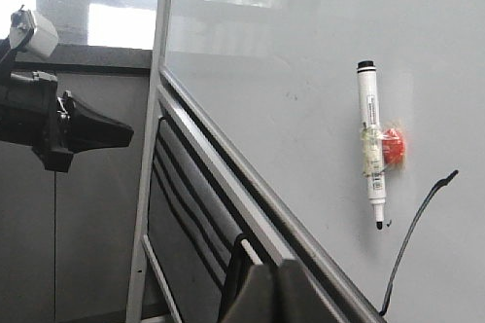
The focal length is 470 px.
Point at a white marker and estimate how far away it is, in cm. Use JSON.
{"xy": [367, 81], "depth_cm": 38.6}
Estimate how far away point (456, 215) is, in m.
0.346
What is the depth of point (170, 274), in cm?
96.0
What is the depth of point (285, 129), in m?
0.546
